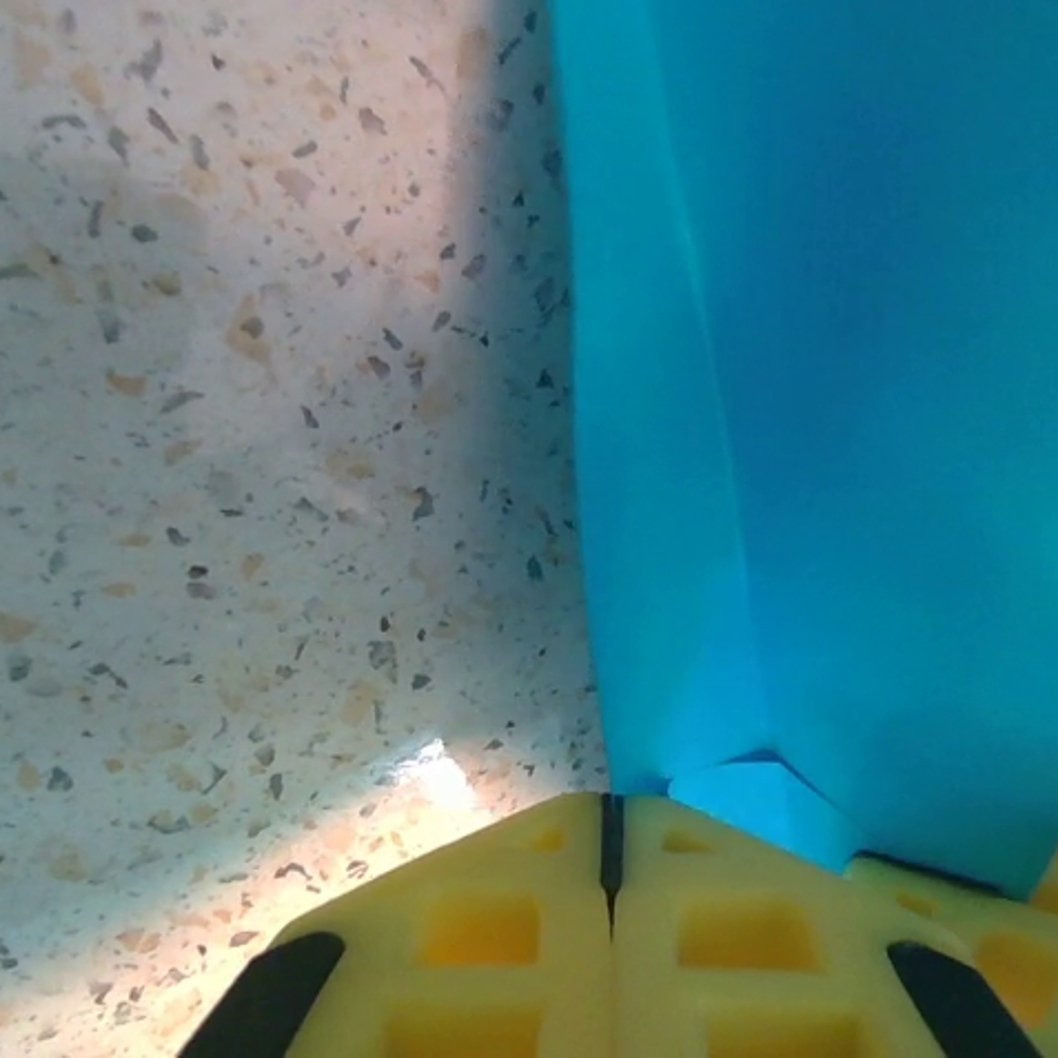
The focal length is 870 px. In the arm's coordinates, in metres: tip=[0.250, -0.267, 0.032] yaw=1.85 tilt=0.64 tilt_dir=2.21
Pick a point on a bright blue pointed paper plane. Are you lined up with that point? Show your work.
Bright blue pointed paper plane: at (945, 271)
Going straight down, the gripper lands at: (513, 751)
Error right in the picture ≈ 0.038 m
Error up in the picture ≈ 0.059 m
Picture right, in the arm's axes = (cos(yaw), sin(yaw)) = (cos(1.85), sin(1.85)) = (-0.276, 0.961)
Picture up, in the arm's axes = (-sin(yaw), cos(yaw)) = (-0.961, -0.276)
Move = error right × picture right + error up × picture up = 0.038 × (-0.276, 0.961) + 0.059 × (-0.961, -0.276) = (-0.067, 0.020) m
Target = tip + move = (0.250, -0.267) + (-0.067, 0.020) = (0.183, -0.247) m
Length of the move = √((-0.067)² + 0.020²) = 0.070 m
Lined up (within 0.02 m)? 0.070 ≥ 0.02, so no
